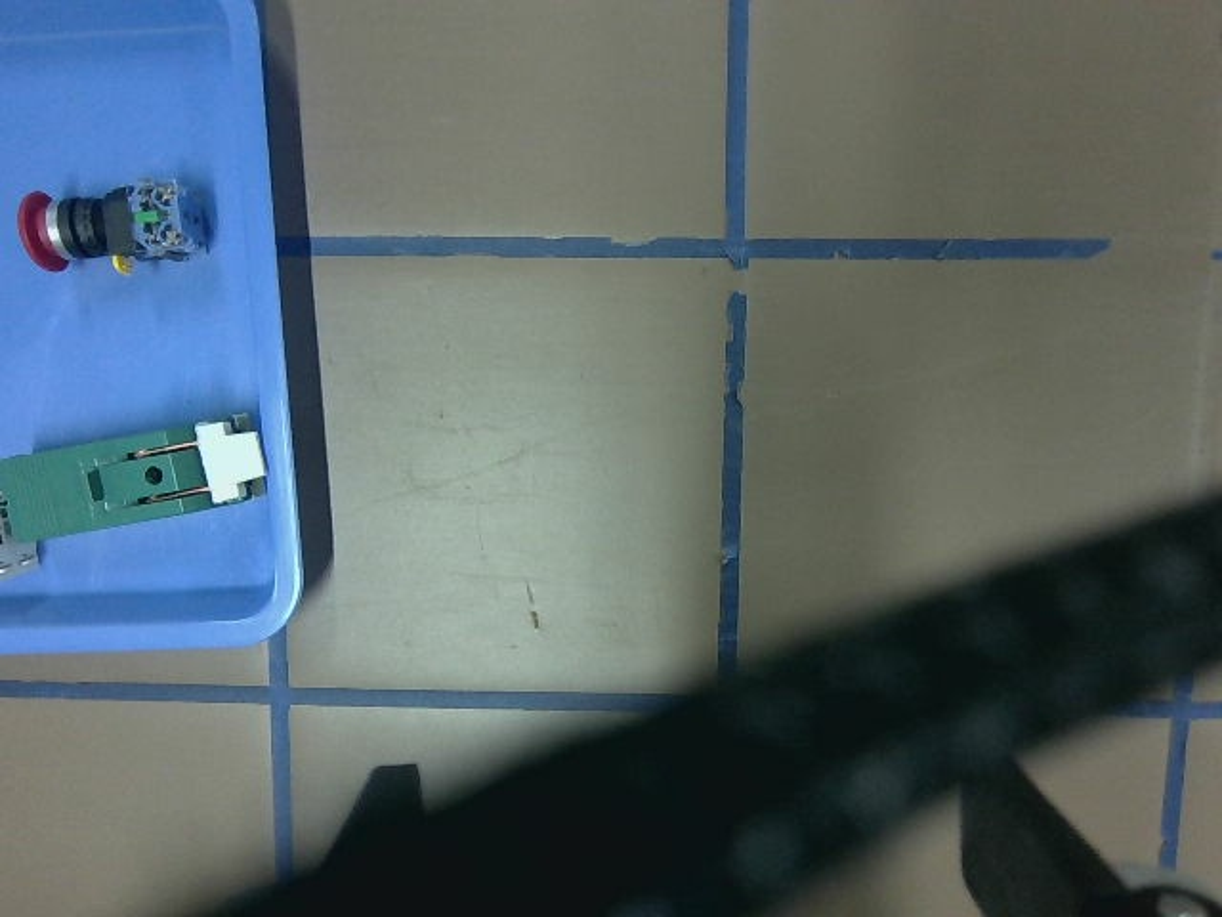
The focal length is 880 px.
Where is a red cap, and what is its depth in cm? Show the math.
Pixel: (31, 214)
Endpoints: (28, 193), (49, 270)
Size in the image = sqrt((49 - 28)**2 + (270 - 193)**2) = 80 px
Actual size ~ 3.7 cm
Distance = focal length * actual size / size in the image = 880 * 3.7 / 80 = 40.7 cm
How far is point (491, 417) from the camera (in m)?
0.46
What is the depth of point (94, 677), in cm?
47.8
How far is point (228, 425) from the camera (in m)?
0.43
